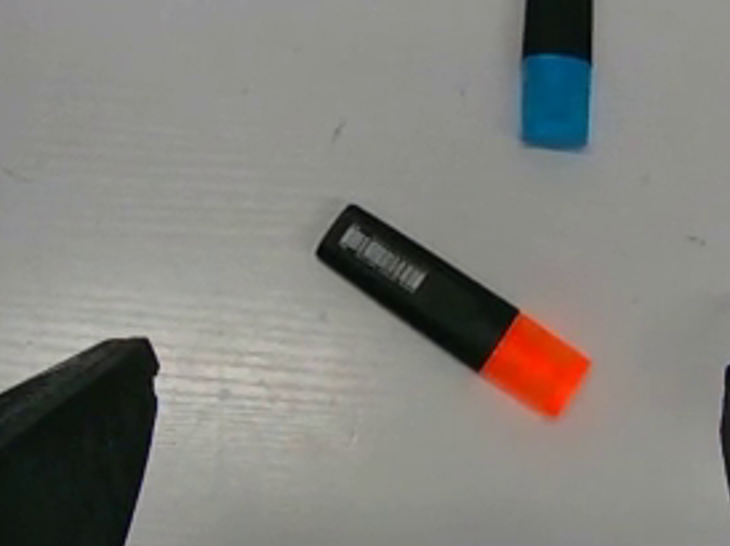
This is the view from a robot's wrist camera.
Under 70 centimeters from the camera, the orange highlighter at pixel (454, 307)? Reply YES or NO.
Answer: YES
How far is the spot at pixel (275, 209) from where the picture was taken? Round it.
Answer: The camera sees the spot at pixel (275, 209) at a depth of 39 centimeters.
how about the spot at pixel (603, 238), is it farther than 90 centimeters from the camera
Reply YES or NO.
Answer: NO
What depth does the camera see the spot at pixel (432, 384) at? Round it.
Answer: The distance between the lens and the spot at pixel (432, 384) is 38 centimeters.
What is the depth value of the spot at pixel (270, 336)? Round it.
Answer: In this image, the depth of the spot at pixel (270, 336) is roughly 38 centimeters.
